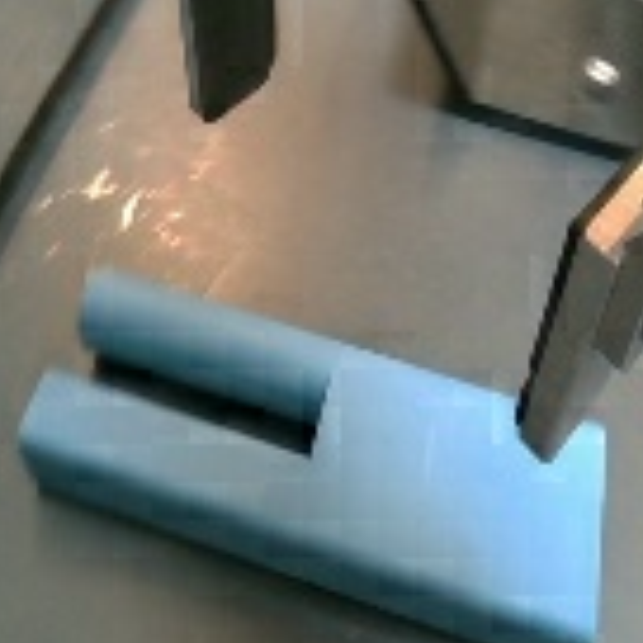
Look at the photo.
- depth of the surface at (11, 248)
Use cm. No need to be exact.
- About 25 cm from the camera.
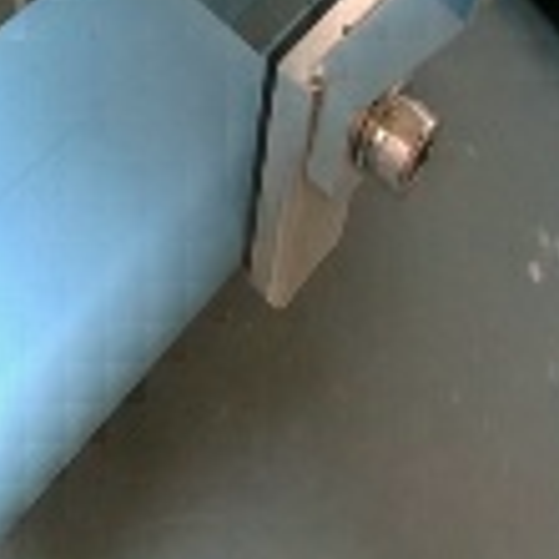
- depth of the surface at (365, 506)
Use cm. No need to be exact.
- About 17 cm from the camera.
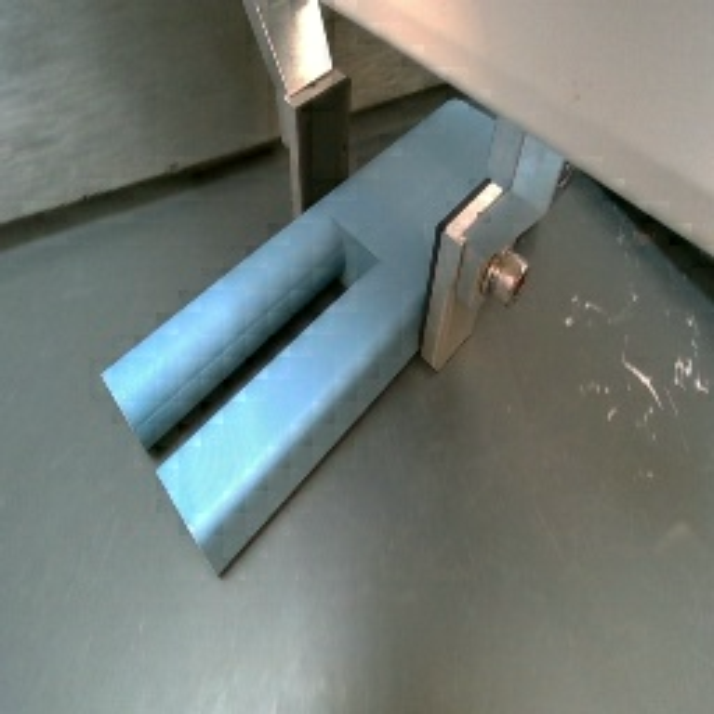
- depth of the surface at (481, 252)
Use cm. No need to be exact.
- About 10 cm from the camera.
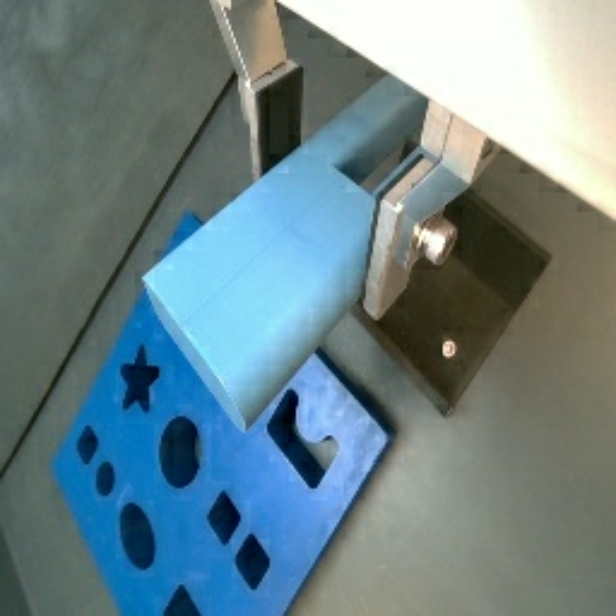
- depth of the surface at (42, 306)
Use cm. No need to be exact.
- About 41 cm from the camera.
